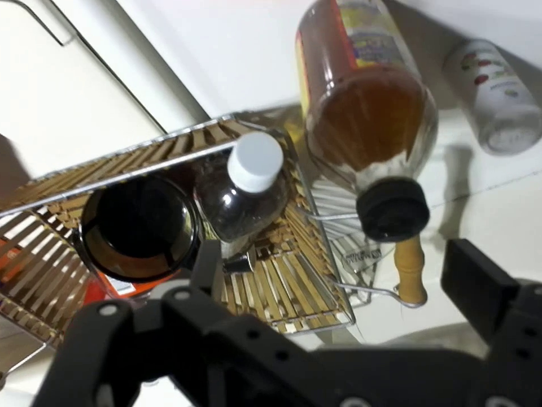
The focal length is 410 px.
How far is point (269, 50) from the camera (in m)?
0.319
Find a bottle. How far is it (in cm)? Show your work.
Location: (368, 105)
Opposite edges: (306, 126), (436, 113)
Span in the image = √((436 − 306)² + (126 − 113)²) = 131 px
Actual span ≈ 6.1 cm
Distance from the camera = focal length × actual span / span in the image = 410 × 6.1 / 131 = 19.1 cm
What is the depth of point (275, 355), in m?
0.086
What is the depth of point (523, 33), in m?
0.306
